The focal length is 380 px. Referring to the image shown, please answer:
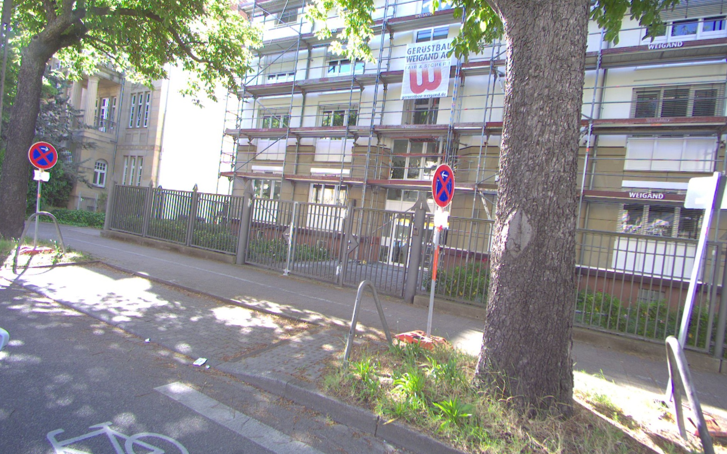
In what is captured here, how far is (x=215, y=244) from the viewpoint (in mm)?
11963

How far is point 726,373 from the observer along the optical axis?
570cm

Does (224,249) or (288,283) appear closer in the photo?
(288,283)

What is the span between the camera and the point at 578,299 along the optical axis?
3.26 metres

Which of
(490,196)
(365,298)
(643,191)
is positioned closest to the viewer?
(365,298)

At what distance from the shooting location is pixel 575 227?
10.5 ft

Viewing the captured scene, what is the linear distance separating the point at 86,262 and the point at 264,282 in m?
4.18

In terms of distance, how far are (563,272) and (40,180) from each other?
75.2 feet

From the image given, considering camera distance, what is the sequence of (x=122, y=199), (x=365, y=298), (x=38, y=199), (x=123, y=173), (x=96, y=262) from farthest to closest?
(x=123, y=173)
(x=38, y=199)
(x=122, y=199)
(x=96, y=262)
(x=365, y=298)

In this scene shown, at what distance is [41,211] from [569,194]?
23.5m

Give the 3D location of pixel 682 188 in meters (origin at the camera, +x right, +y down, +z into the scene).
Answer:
(9.15, -1.07, 10.88)

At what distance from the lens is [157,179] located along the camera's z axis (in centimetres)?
2397

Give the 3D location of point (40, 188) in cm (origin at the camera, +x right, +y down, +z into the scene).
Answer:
(-1555, -177, 1837)

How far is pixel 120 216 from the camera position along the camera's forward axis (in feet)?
47.8

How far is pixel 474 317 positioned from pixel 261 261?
766 cm

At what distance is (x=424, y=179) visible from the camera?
16.4 metres

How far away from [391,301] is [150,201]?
999 cm

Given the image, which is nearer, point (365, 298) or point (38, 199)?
point (365, 298)

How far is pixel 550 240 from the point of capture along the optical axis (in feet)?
10.3

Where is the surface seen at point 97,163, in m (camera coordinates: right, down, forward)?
(-17.55, -4.01, 25.23)

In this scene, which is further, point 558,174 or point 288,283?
point 288,283

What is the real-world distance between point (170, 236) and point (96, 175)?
20985mm

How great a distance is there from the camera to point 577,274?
3.27 meters
